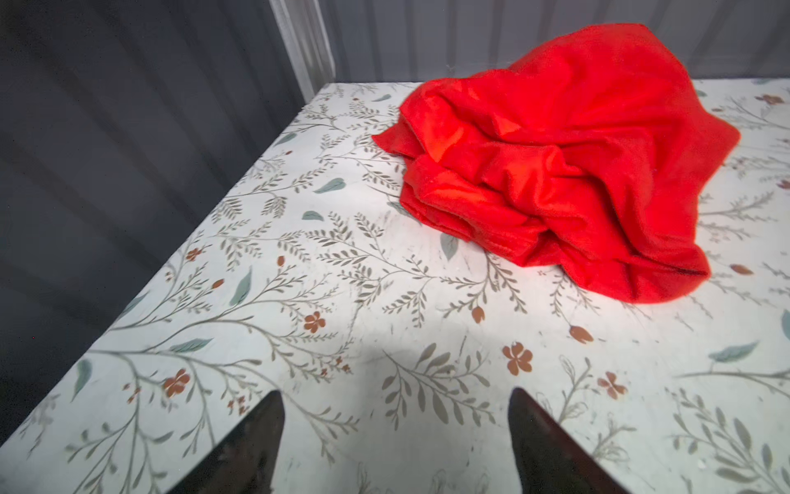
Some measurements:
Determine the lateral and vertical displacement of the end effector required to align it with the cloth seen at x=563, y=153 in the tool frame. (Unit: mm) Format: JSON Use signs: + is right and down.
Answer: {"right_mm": 102, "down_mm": -60}
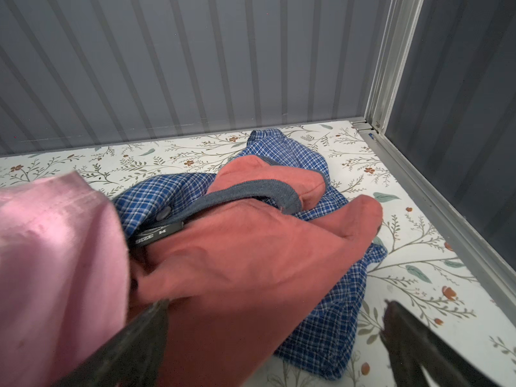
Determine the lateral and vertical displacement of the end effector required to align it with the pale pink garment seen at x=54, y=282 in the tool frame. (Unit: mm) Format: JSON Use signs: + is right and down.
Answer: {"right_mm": -92, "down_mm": -13}
